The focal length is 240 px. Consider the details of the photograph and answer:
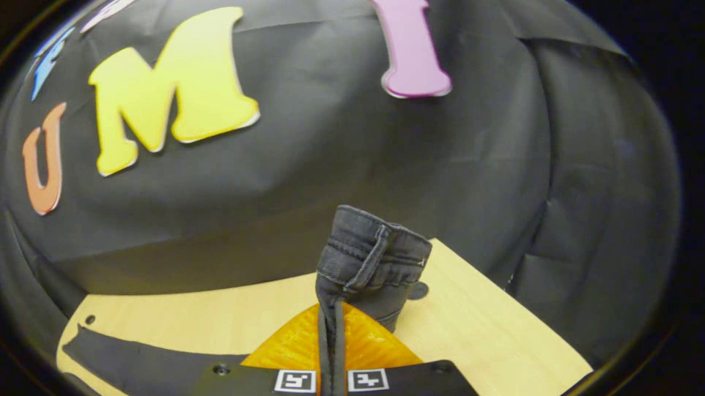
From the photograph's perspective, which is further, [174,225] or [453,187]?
[453,187]

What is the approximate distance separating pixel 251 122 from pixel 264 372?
16.00 inches

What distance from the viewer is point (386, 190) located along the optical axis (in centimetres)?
50.2

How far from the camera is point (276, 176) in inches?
16.23

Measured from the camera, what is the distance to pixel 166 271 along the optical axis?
0.40m

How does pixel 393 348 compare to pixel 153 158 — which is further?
pixel 153 158

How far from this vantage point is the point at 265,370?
0.188 feet

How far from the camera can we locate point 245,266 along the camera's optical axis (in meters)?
0.45

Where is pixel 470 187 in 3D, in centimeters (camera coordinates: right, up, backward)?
(31.8, 3.6, -57.4)

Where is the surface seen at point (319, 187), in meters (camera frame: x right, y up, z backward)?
(-0.064, 0.023, -0.451)

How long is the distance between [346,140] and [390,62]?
211 millimetres

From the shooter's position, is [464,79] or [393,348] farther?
[464,79]

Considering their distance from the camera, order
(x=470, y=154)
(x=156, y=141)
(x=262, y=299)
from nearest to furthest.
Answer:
(x=156, y=141) → (x=262, y=299) → (x=470, y=154)

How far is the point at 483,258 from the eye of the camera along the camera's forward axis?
2.304 feet

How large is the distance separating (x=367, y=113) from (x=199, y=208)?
1.271ft

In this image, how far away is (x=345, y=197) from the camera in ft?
1.56

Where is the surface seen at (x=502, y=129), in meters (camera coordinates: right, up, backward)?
(0.438, 0.229, -0.555)

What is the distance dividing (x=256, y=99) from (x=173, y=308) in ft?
1.76

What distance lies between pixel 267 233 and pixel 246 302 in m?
0.17

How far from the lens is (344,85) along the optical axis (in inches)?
15.58

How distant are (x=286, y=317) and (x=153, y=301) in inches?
15.01

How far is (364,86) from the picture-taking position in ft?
1.33

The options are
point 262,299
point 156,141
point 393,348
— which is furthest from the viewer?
point 262,299
